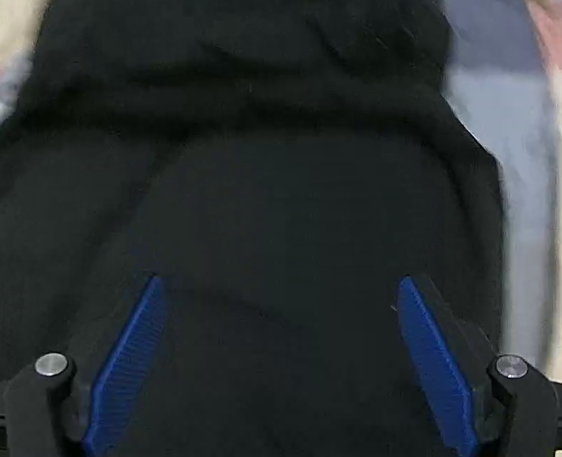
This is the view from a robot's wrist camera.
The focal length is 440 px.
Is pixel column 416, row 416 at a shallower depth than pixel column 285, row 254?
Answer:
yes
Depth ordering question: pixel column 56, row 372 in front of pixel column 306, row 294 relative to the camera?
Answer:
yes
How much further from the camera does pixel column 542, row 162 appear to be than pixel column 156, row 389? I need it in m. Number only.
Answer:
0.090
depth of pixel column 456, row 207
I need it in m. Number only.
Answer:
0.271
